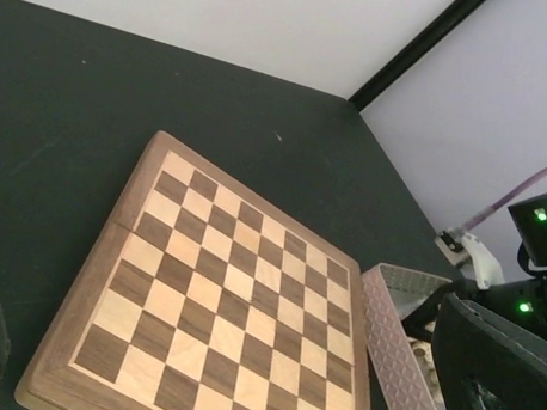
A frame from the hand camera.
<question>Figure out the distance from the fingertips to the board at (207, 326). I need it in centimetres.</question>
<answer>29.1 cm.</answer>
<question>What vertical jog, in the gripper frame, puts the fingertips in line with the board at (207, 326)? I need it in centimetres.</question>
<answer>Down 20.5 cm.</answer>
